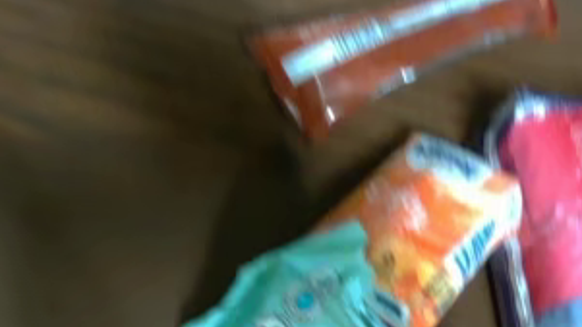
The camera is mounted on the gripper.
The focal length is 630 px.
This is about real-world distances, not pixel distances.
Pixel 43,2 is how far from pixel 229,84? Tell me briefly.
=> They're about 8.0 centimeters apart.
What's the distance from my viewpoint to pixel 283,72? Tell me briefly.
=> It's about 25.8 centimeters away.
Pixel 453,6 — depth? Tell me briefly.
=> That's 28.9 centimeters.
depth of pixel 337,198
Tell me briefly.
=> Estimated at 26.8 centimeters.
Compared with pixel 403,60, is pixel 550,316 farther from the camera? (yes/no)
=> no
